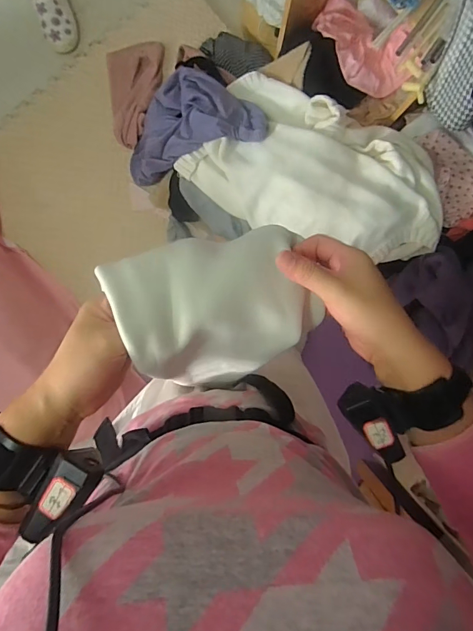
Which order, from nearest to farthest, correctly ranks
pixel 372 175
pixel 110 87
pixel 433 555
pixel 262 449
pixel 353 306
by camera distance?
pixel 433 555
pixel 353 306
pixel 262 449
pixel 372 175
pixel 110 87

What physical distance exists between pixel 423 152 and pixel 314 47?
1.489 feet

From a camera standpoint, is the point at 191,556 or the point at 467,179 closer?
the point at 191,556

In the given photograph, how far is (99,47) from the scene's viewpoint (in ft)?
4.630

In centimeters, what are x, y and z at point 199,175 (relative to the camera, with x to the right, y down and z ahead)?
(-11.9, -46.0, 126.4)

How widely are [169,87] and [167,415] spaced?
3.901 ft

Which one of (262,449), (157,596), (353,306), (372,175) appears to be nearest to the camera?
(157,596)

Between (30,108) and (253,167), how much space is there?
2.859ft

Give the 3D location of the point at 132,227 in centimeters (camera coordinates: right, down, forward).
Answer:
(-37.3, -32.3, 143.0)

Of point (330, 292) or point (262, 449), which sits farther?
point (262, 449)

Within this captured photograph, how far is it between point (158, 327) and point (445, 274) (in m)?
1.151

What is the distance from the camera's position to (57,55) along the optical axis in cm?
141.9

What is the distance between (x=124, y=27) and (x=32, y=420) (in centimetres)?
161.6

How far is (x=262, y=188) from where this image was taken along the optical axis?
3.817ft

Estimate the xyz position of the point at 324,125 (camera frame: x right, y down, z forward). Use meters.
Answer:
(0.271, -0.581, 1.146)

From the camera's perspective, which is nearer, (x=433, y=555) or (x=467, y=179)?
(x=433, y=555)

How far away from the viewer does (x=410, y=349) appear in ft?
0.973

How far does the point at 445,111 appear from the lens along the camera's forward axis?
3.036 feet

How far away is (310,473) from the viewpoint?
12.81 inches

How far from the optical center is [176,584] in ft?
0.637

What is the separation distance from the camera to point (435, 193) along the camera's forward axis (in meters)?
1.144

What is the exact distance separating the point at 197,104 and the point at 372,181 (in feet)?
1.966

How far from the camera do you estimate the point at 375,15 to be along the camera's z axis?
1.156 m
